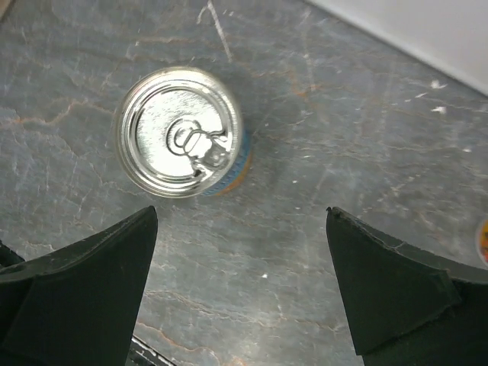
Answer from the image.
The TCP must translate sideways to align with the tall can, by 3.7 centimeters left.
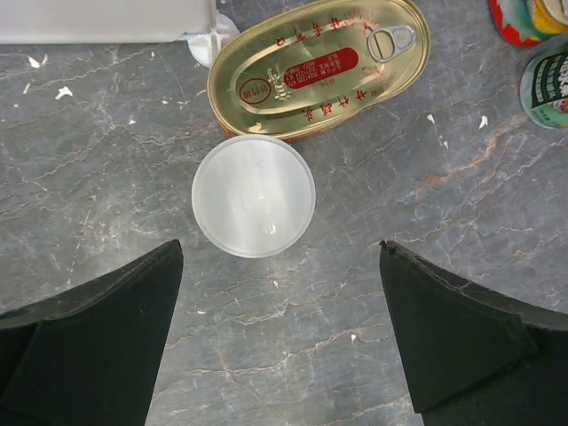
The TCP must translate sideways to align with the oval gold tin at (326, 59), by 2.9 centimeters right.
